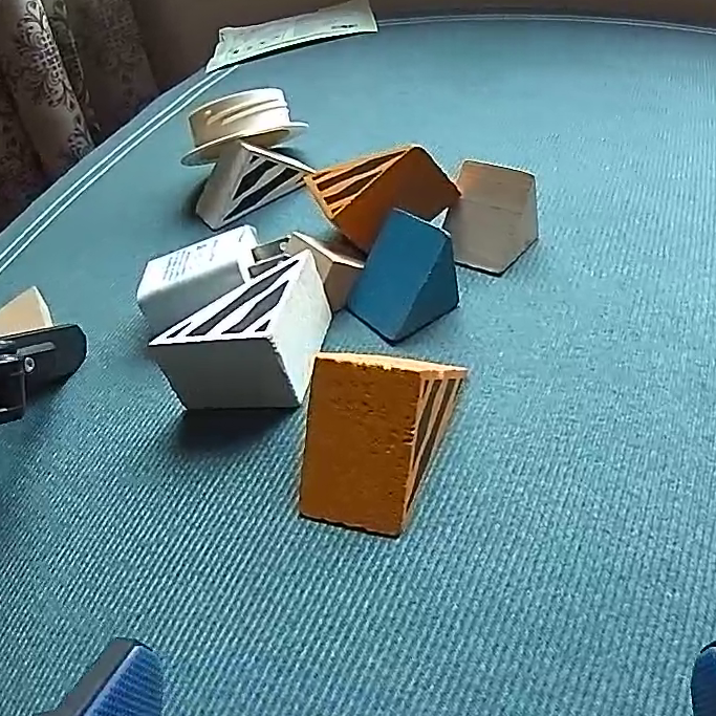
Query: What's the length of the vector from the wooden block at x=376, y=415 to the orange block at x=365, y=189?
Result: approximately 9.5 cm
Query: The wooden block at x=376, y=415: how wide?
Result: approximately 3.3 cm
Query: Report the depth value at the orange block at x=365, y=189.
Result: approximately 20.6 cm
Query: Find the depth of the wooden block at x=376, y=415.
Result: approximately 15.8 cm
